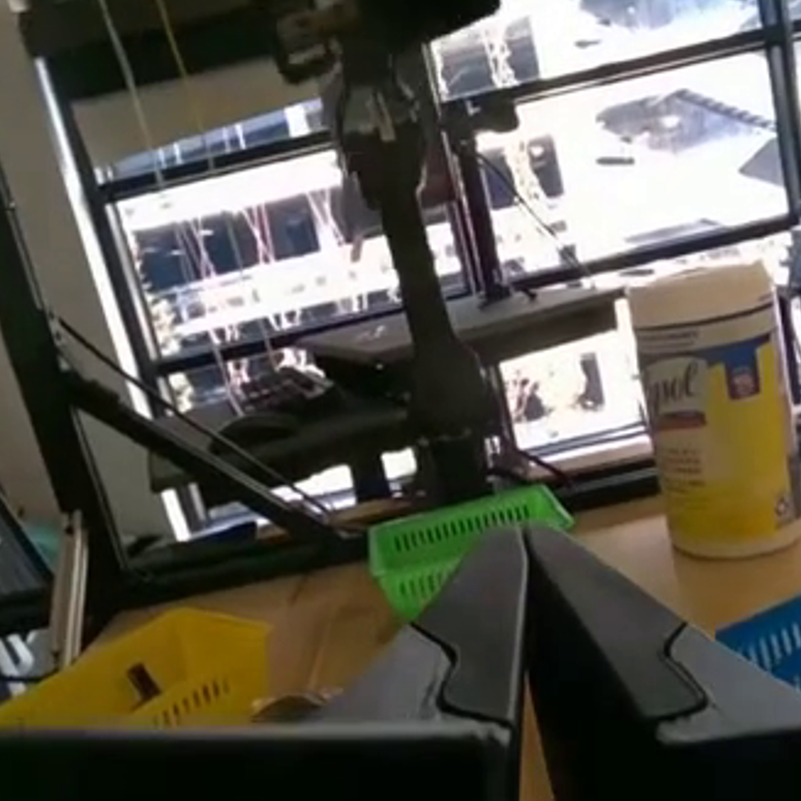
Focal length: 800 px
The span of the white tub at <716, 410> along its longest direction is 213 millimeters.
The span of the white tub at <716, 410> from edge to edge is 103 millimeters.
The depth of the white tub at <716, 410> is 559 millimeters.
